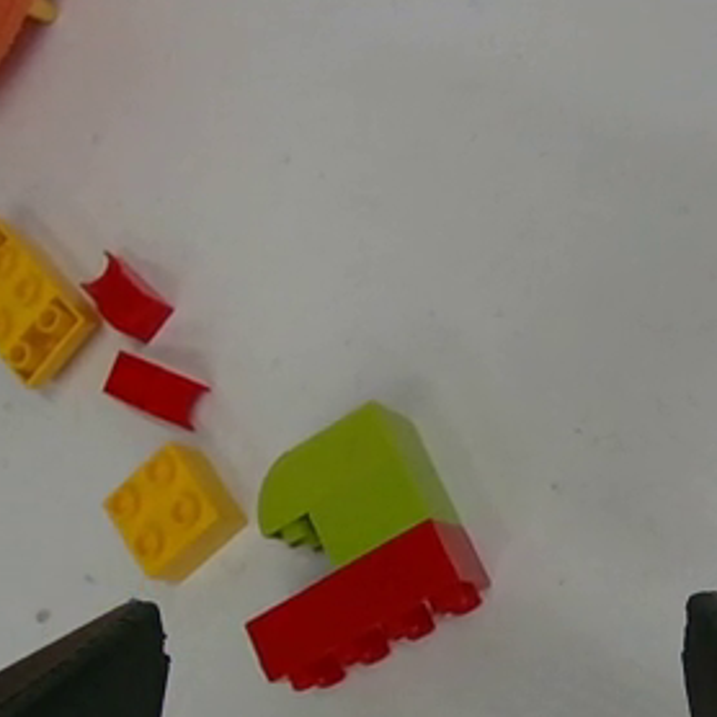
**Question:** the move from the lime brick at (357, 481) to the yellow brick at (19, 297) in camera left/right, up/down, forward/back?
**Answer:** left by 12.2 cm / up by 6.3 cm / forward by 6.1 cm

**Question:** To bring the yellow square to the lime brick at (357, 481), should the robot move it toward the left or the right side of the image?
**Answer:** right

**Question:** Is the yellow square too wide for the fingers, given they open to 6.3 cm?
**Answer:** no

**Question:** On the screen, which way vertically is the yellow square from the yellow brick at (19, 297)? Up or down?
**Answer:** down

